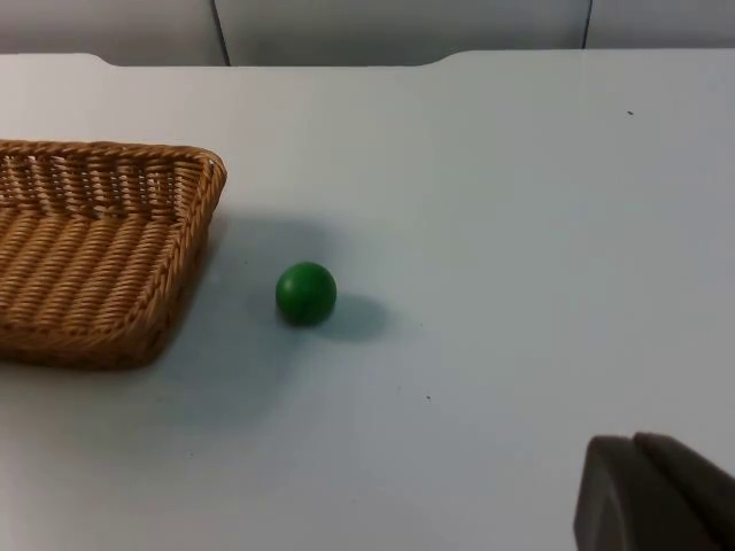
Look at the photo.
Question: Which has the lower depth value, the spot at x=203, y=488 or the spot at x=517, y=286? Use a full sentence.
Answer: Looking at the spot at x=203, y=488 and the spot at x=517, y=286, the camera sits closer to the spot at x=203, y=488.

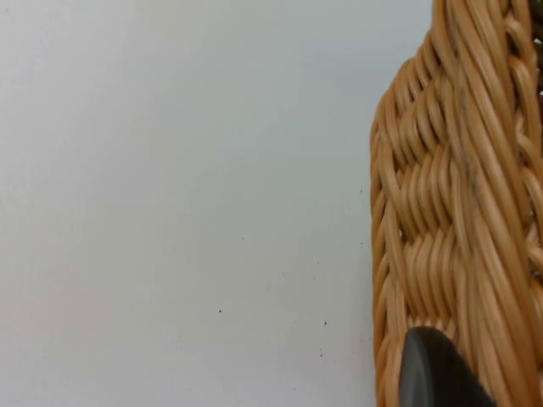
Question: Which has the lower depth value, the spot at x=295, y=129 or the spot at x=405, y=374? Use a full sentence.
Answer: Looking at the spot at x=295, y=129 and the spot at x=405, y=374, the camera sits closer to the spot at x=405, y=374.

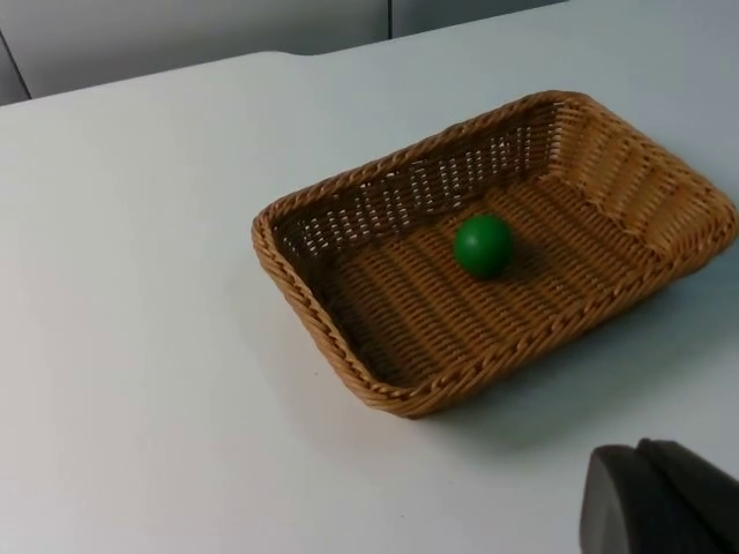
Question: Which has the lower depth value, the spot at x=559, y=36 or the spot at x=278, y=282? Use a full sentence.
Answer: Looking at the spot at x=559, y=36 and the spot at x=278, y=282, the camera sits closer to the spot at x=278, y=282.

